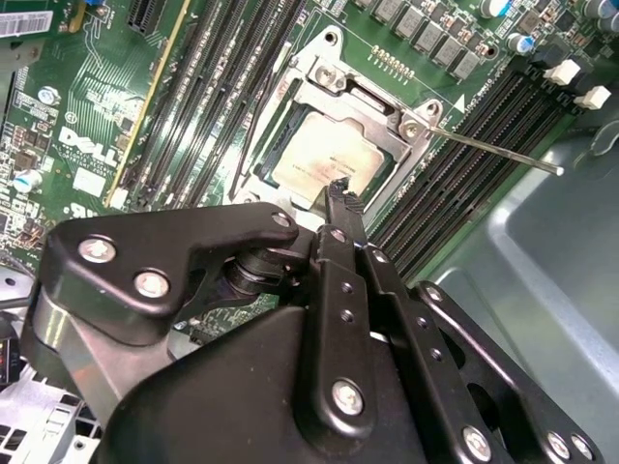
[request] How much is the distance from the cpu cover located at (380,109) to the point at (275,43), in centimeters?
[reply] ~5 centimeters
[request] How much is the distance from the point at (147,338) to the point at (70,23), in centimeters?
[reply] ~13 centimeters
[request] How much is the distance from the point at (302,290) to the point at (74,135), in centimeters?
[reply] ~14 centimeters
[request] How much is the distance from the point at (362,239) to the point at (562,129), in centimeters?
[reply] ~12 centimeters
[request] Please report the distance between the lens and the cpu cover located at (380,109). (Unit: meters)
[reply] ~0.17 meters
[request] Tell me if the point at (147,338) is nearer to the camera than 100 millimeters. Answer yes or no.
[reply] yes
